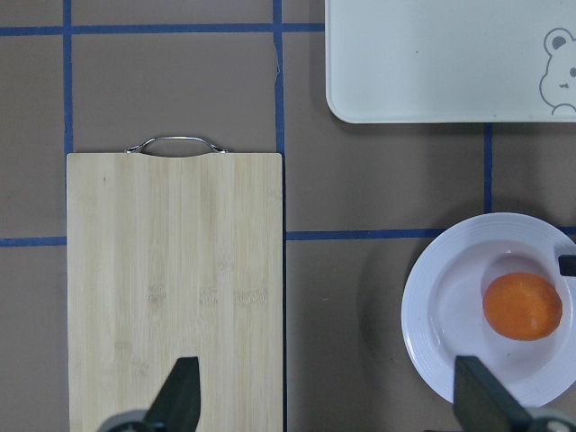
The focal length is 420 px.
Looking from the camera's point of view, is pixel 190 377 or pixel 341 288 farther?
pixel 341 288

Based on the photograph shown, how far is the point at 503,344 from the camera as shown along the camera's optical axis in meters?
0.49

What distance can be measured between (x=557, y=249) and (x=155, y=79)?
0.49 metres

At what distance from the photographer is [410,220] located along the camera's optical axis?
0.48m

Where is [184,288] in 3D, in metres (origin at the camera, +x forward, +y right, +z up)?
(0.469, -0.122, -0.082)

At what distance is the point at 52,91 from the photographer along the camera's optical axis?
472 mm

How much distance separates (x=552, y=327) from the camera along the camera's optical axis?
0.42 metres

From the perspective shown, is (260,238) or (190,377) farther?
(260,238)

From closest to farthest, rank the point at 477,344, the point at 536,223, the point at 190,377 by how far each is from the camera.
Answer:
the point at 190,377
the point at 536,223
the point at 477,344

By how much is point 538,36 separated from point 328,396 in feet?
1.59

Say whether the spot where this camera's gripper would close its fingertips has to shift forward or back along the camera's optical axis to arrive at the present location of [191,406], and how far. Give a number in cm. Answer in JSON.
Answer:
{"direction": "back", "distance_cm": 2.5}

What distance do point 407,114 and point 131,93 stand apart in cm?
31.5

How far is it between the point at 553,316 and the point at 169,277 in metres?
0.40

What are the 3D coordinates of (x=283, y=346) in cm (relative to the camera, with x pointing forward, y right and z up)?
(48.2, -0.9, -15.2)

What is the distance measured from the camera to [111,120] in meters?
0.47

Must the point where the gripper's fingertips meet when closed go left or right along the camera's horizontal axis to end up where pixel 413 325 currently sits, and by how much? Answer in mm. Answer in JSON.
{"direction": "right", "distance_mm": 121}

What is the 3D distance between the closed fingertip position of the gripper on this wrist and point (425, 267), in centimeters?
32.2

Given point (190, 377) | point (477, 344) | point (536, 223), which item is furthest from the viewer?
point (477, 344)

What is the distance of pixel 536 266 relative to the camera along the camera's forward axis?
47.3 cm

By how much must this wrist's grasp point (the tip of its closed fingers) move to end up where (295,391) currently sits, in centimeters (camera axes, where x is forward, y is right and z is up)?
(32.6, -0.8, -14.7)

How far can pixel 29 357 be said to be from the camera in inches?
18.77

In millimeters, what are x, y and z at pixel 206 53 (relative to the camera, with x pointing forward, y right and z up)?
(475, -97, 185)

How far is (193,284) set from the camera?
18.48 inches

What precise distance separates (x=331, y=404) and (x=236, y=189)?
0.898 ft

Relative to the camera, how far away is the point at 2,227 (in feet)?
1.55

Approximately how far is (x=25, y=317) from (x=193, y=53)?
35.8 cm
